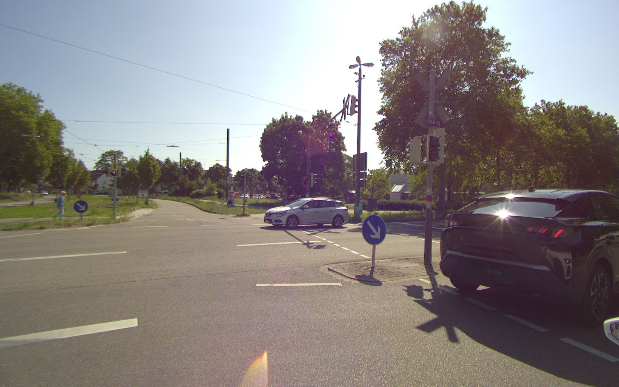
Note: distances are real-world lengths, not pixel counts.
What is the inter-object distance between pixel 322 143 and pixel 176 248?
41.3 metres

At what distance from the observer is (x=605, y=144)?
164ft

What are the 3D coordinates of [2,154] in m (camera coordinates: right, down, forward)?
(-51.01, -6.54, 52.33)

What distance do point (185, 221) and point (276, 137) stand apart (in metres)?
26.6

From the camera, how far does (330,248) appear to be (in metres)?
8.61

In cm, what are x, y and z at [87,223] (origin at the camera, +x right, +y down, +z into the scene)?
(-974, 114, 1379)

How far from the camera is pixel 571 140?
4137cm

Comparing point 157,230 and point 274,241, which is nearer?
point 274,241

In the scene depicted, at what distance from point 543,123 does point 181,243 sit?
1571 inches

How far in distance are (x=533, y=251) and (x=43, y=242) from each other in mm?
11243

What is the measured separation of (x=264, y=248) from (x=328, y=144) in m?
33.2

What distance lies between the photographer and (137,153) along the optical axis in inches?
1483

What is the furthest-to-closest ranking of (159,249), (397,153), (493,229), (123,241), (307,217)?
(397,153)
(307,217)
(123,241)
(159,249)
(493,229)

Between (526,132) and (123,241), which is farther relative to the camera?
(526,132)

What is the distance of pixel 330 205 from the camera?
16315 millimetres

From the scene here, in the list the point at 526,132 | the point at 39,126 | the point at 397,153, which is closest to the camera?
the point at 397,153

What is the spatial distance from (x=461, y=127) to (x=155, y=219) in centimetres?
2316

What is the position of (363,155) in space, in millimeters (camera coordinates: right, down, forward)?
(3891, -2923, 24137)

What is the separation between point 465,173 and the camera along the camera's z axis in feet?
123

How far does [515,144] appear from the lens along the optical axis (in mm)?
36382

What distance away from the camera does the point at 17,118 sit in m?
43.6

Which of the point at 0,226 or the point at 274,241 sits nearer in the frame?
the point at 274,241

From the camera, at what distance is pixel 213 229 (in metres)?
12.8
